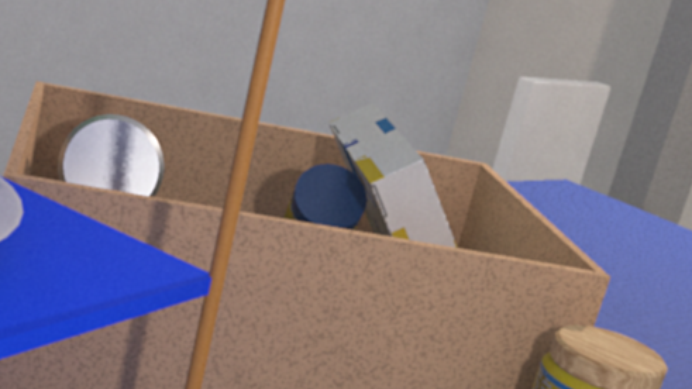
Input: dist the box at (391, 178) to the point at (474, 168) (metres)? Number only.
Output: 0.238
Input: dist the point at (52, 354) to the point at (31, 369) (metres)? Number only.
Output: 0.017
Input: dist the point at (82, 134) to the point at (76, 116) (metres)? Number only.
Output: 0.116
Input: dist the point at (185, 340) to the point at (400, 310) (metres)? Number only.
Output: 0.136
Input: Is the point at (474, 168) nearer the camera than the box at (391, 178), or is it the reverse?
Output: box at (391, 178)
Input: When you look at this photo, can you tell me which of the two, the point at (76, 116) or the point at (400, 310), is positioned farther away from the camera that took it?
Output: point at (76, 116)
